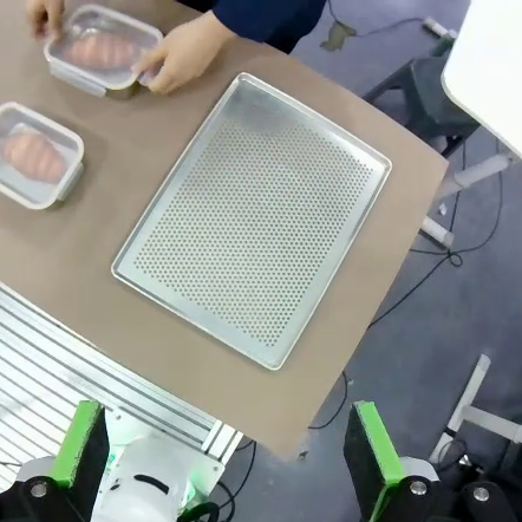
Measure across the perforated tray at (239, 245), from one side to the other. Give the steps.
Real size ≈ 30.7 cm
Edge pixels: (173, 169), (337, 267)
Size in the image = √((337 - 173)² + (267 - 169)²) = 191 px
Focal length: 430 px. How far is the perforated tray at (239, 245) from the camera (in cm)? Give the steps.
Distance from the camera = focal length · real size / size in the image = 430 · 30.7 / 191 = 69.1 cm
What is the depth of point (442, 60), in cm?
118.8
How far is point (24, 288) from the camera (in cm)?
64.8
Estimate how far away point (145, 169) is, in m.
0.664
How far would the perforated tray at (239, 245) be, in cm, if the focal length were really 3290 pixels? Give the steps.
Distance from the camera = focal length · real size / size in the image = 3290 · 30.7 / 191 = 528.8 cm
